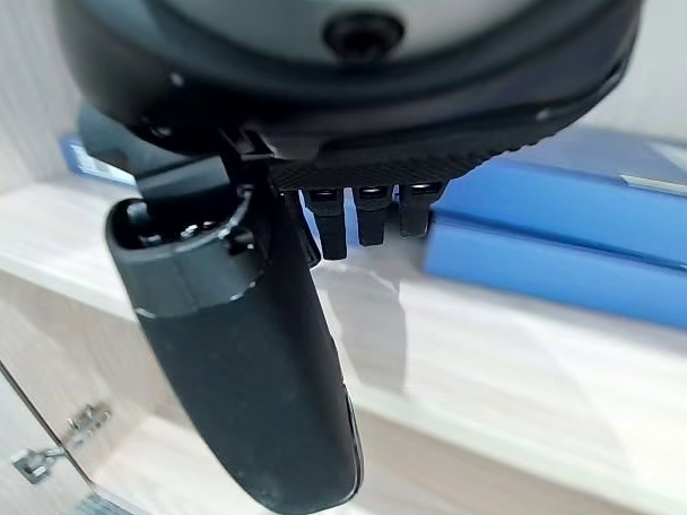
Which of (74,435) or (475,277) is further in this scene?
(74,435)

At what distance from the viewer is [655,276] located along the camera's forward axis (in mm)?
184

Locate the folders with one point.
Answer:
(563, 229)

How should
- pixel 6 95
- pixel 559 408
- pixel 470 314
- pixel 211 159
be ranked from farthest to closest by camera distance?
pixel 6 95 > pixel 470 314 > pixel 559 408 > pixel 211 159

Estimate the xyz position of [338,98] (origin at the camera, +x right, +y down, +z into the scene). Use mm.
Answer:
(-1, -22, 49)

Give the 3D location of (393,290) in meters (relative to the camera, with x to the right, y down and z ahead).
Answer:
(0.033, 0.021, 0.218)

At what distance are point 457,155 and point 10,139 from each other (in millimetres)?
381

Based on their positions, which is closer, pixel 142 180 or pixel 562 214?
pixel 142 180

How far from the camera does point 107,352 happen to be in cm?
38.9

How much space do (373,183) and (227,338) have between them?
0.157 feet

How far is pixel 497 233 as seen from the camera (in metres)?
0.20

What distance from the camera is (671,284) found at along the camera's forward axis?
7.20 inches

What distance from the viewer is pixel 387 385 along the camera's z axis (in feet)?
0.53

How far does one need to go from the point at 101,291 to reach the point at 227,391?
0.579ft

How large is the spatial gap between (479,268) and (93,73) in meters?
0.21

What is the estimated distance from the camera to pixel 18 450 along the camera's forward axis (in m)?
0.32

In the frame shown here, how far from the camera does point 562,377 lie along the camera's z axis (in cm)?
16.9

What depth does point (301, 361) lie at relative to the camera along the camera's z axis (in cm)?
7.0
